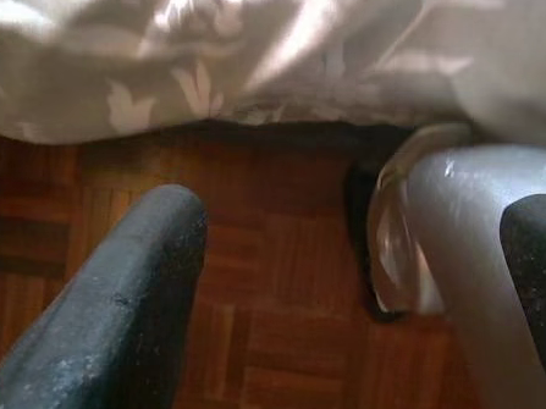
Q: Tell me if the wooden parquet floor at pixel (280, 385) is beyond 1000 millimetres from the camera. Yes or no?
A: No
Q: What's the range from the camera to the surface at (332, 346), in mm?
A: ~675 millimetres
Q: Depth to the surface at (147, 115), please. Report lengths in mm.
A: ~281 millimetres
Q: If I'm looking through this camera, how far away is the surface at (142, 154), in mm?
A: ~673 millimetres
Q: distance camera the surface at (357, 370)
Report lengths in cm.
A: ~67.2 centimetres
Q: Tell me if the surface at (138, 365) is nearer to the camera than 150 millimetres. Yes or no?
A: Yes
